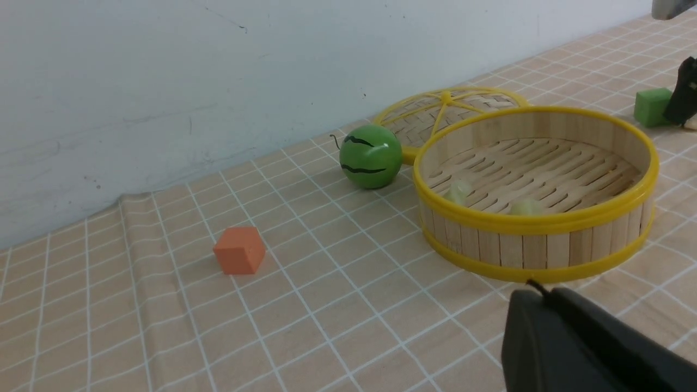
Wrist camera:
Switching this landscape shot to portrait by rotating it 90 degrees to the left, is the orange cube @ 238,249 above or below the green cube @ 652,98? below
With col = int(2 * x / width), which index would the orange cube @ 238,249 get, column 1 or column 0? column 0
